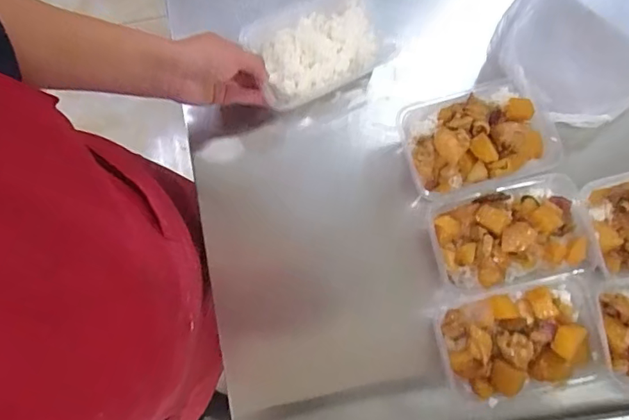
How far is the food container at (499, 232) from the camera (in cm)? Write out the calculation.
Edge pixels: (436, 255), (582, 217)
Real size ≈ 16.8 cm
Size in the image = √((582 − 436)² + (255 − 217)²) = 151 px
Focal length ≈ 510 px
Distance = focal length × real size ÷ size in the image = 510 × 16.8 ÷ 151 = 56.7 cm
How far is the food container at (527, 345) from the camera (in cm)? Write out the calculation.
Edge pixels: (442, 358), (591, 322)
Real size ≈ 16.3 cm
Size in the image = √((591 − 442)² + (358 − 322)²) = 153 px
Distance = focal length × real size ÷ size in the image = 510 × 16.3 ÷ 153 = 54.3 cm
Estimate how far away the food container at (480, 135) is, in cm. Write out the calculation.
Edge pixels: (409, 168), (553, 127)
Real size ≈ 17.0 cm
Size in the image = √((553 − 409)² + (168 − 127)²) = 150 px
Distance = focal length × real size ÷ size in the image = 510 × 17.0 ÷ 150 = 57.8 cm
